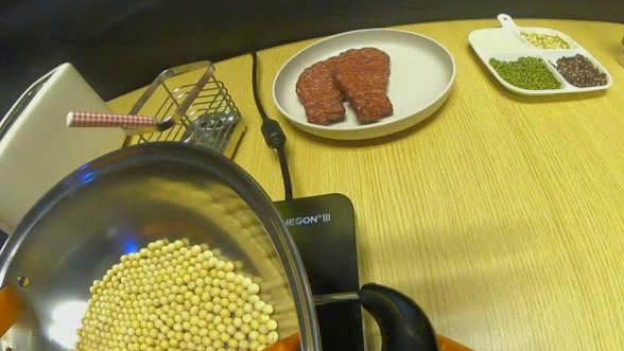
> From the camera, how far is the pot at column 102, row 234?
22.4 cm.
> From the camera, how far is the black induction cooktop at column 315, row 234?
24.2 cm.
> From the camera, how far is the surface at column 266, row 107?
42.5 cm.
